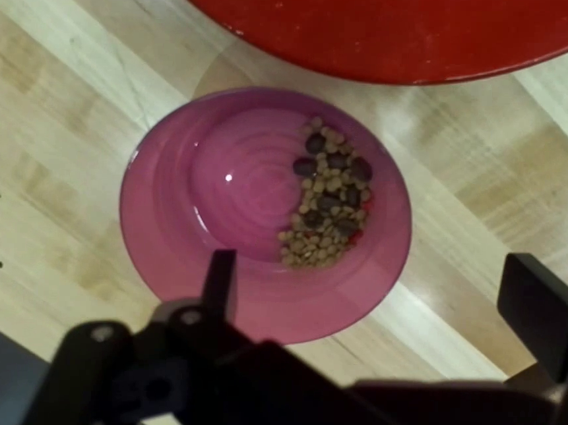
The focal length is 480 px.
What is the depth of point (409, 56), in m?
0.195
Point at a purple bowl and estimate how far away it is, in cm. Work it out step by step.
Pixel: (209, 194)
Endpoints: (134, 154), (401, 268)
Span in pixels = sqrt((401 - 134)^2 + (268 - 154)^2) = 290 px
Actual span ≈ 14.8 cm
Depth = focal length * actual span / span in pixels = 480 * 14.8 / 290 = 24.5 cm
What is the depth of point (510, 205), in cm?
24.6
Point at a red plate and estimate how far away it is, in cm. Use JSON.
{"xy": [388, 31], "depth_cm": 19.4}
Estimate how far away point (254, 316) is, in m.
0.269
